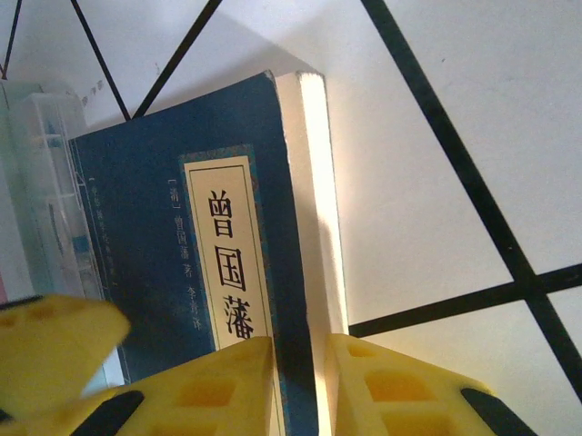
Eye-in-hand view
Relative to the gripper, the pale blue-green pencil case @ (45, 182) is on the left.
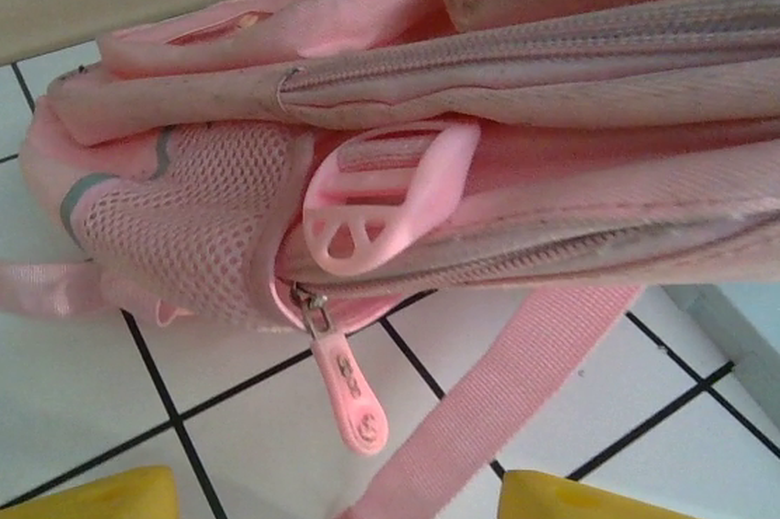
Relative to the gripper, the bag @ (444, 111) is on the right.
